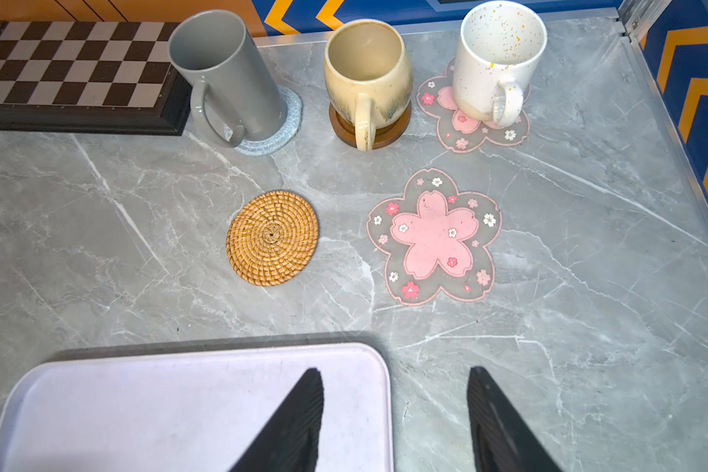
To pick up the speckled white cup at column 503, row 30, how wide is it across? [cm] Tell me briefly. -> roughly 8.3 cm
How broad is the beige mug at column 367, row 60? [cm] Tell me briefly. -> It measures about 9.3 cm.
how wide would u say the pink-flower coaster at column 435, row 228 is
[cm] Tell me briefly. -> Just about 14.5 cm.
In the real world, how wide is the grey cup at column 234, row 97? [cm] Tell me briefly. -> 8.1 cm or so.
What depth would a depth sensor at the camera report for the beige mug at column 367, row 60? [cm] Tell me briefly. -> That's 35.9 cm.
